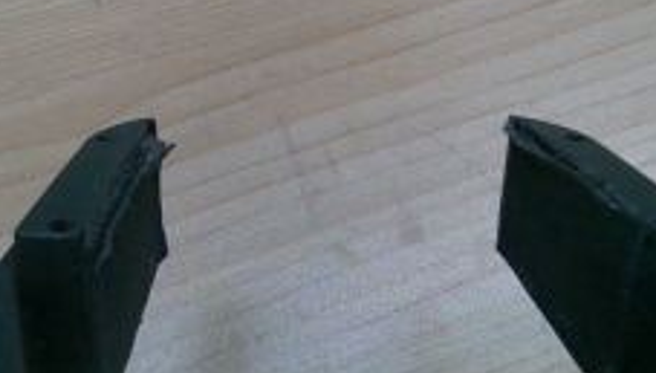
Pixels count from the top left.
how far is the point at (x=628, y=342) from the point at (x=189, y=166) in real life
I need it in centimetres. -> ~10.8 centimetres
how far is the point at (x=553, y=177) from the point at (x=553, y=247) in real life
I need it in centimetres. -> ~1.0 centimetres
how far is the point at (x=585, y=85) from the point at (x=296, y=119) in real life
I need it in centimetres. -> ~7.7 centimetres
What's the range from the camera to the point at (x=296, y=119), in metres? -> The depth is 0.164 metres.
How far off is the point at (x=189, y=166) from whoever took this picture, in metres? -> 0.158 metres, roughly.
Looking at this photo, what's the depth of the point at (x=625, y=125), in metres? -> About 0.166 metres.
